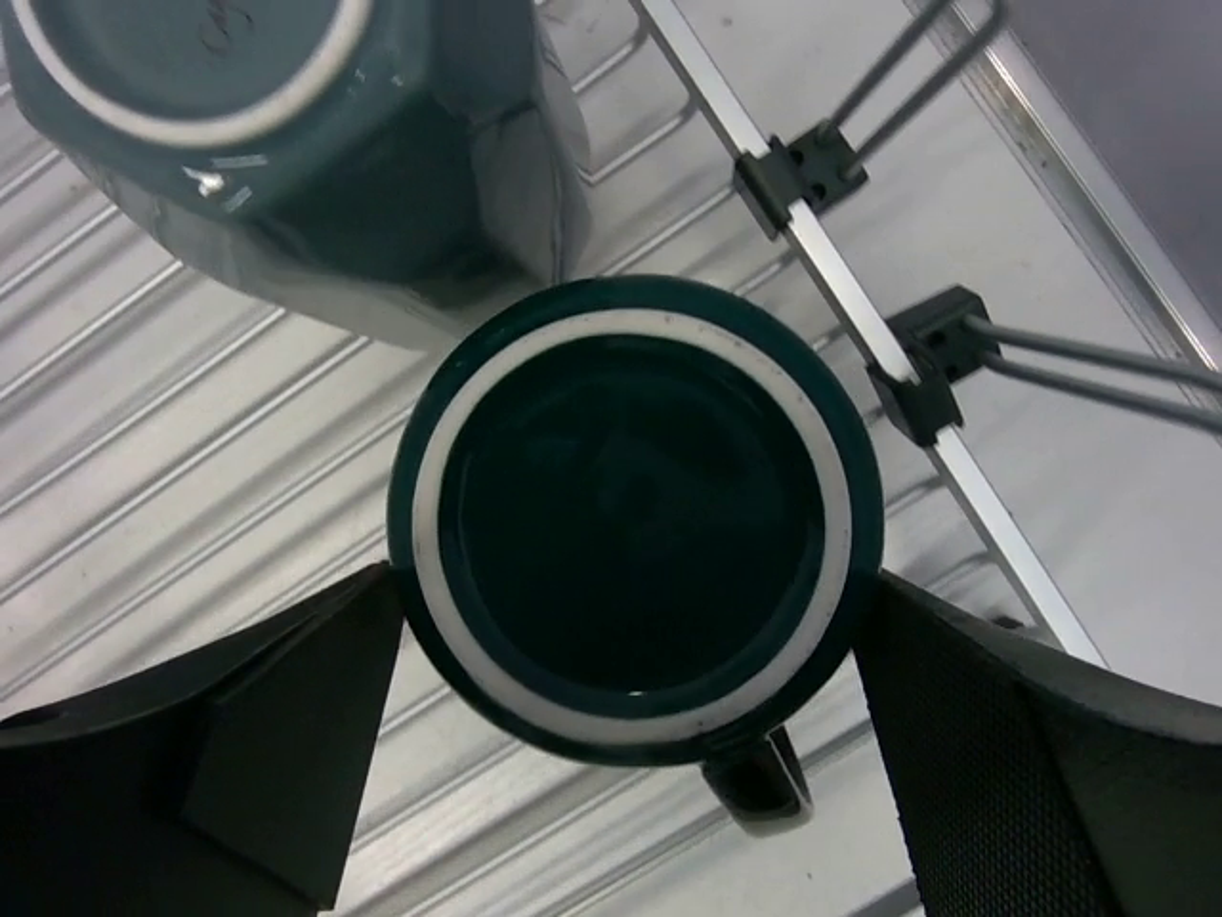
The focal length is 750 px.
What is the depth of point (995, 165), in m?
0.24
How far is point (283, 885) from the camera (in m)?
0.10
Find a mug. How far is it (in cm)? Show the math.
Pixel: (634, 514)
Endpoints: (569, 758), (701, 285)
Apparent span = sqrt((701 - 569)^2 + (758 - 285)^2) = 491 px
True span: about 8.0 cm
Depth = focal length * true span / apparent span = 750 * 8.0 / 491 = 12.2 cm
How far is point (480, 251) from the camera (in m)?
0.14
